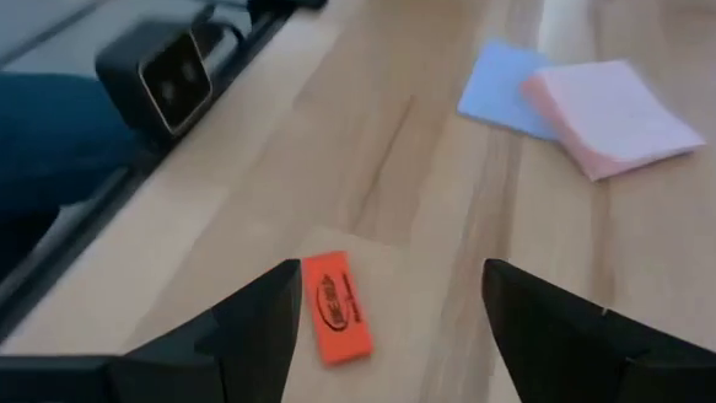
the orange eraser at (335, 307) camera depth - 16.1 centimeters
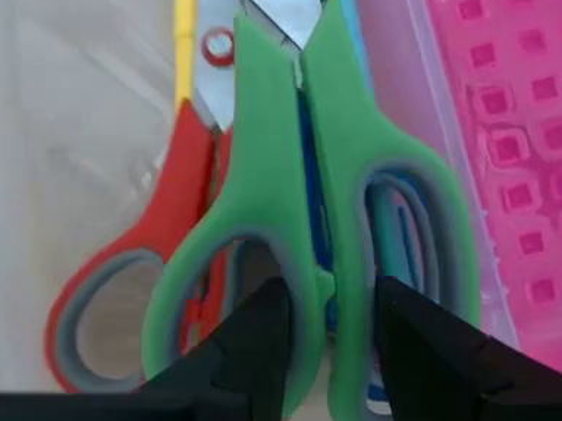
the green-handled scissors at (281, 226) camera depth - 9.7 centimeters
